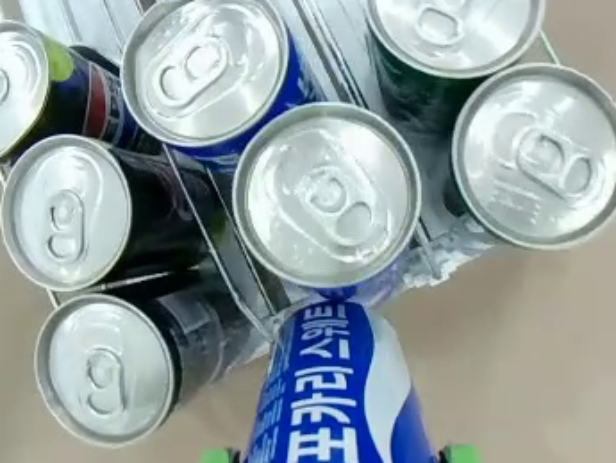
[request] Please determine whether the blue can at (325, 417) is closer to the camera than point (499, 358). Reply YES or NO.
[reply] YES
[request] What is the distance between the camera and point (86, 42) (mm)? Digits only.
[reply] 333
[request] point (127, 213) further from lens than point (245, 374)
Reply YES or NO.
[reply] NO
[request] How far does the camera sit from point (432, 369) (mm)? Digits only.
[reply] 314
[request] Tell me the distance between the camera and point (391, 106). (in mm) Digits only.
[reply] 284
